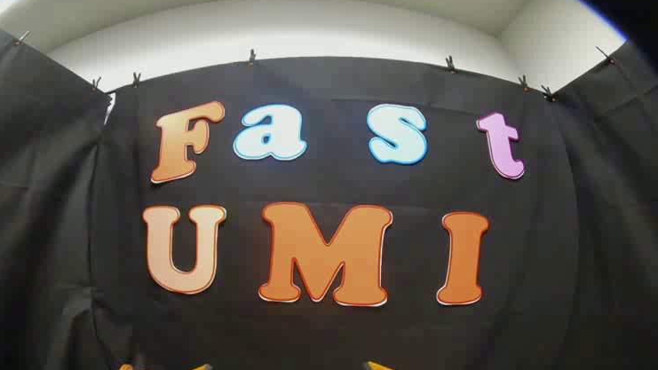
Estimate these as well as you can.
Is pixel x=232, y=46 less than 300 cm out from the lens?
Yes.

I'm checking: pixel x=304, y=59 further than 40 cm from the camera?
Yes.

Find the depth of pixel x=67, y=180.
Approximately 76.3 cm.

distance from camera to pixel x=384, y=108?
Approximately 91.2 cm.

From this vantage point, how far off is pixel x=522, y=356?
Approximately 65.0 cm.

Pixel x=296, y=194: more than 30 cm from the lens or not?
Yes.

